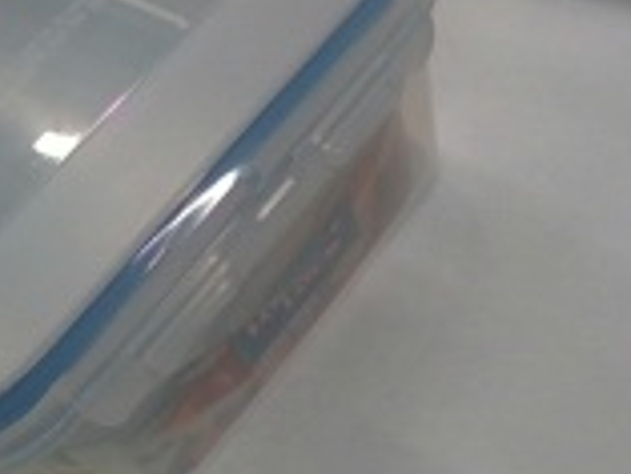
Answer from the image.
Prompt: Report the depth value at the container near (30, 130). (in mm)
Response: 144

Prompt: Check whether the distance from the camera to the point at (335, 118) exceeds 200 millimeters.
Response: no

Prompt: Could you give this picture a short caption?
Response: Clear plastic container with blue seal, close up

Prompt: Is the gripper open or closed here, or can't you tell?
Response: Can't tell; no gripper is visible

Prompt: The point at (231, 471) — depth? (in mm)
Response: 177

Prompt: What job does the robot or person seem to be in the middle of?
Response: It isn't clear, though the camera seems to be close to an item that might be about to be handled.

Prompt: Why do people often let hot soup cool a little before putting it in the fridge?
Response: So that its heat doesn't warm up the other food inside.

